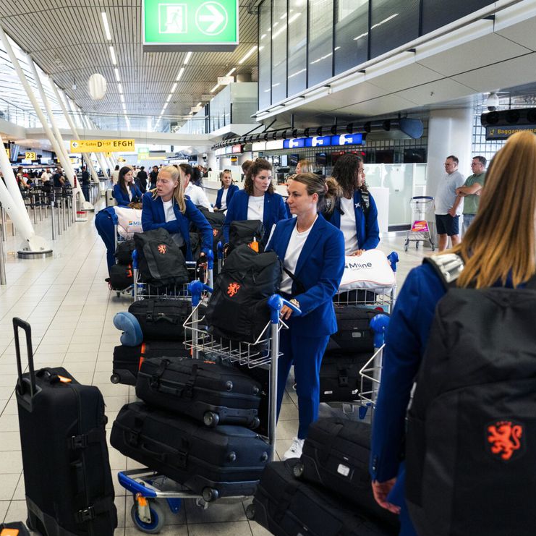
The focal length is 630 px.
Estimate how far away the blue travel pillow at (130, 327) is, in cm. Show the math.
Opposite edges: (122, 311), (135, 346)
Actual span ≈ 28.6 cm
Span in the image = √((135 - 122)² + (346 - 311)²) = 37 px
Distance = focal length × actual span / span in the image = 630 × 28.6 / 37 = 487.0 cm
